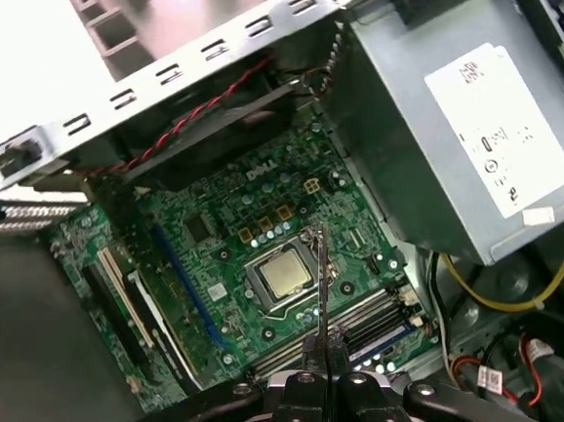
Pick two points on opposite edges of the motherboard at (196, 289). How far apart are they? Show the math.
Real span ≈ 24.6 cm
Edge pixels: (95, 323), (380, 229)
Span in pixels = sqrt((380 - 95)^2 + (323 - 229)^2) = 300 px
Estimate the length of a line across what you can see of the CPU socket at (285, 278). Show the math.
Real span ≈ 4.6 cm
Edge pixels: (271, 250), (297, 299)
Span in pixels = sqrt((297 - 271)^2 + (299 - 250)^2) = 55 px
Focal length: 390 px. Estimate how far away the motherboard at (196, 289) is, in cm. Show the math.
Distance from the camera = focal length * real span / span in pixels = 390 * 24.6 / 300 = 32.0 cm
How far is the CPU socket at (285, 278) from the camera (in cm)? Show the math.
Distance from the camera = focal length * real span / span in pixels = 390 * 4.6 / 55 = 32.6 cm
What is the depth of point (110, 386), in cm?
29.5
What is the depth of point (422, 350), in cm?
32.6
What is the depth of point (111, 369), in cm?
30.5
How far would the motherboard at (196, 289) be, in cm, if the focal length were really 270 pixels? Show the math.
Distance from the camera = focal length * real span / span in pixels = 270 * 24.6 / 300 = 22.1 cm
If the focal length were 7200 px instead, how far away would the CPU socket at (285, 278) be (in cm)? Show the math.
Distance from the camera = focal length * real span / span in pixels = 7200 * 4.6 / 55 = 602.2 cm
